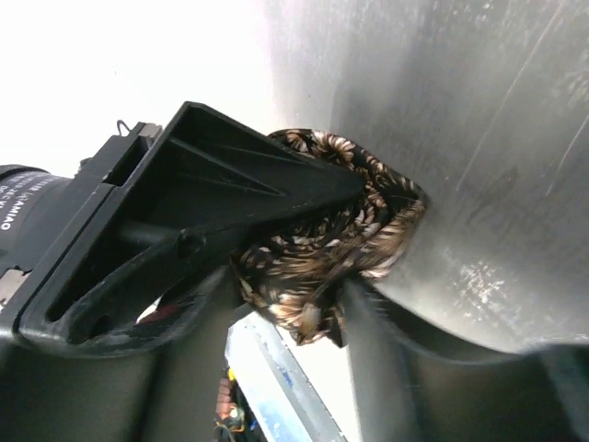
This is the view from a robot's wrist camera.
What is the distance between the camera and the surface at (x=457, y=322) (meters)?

0.140

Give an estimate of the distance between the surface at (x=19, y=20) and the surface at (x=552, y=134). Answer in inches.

32.6

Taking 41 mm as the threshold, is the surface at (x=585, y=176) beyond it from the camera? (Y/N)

Y.

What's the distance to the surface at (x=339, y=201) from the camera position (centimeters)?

14.0

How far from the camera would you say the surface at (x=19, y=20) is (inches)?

24.4

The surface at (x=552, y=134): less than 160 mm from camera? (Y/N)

Y.

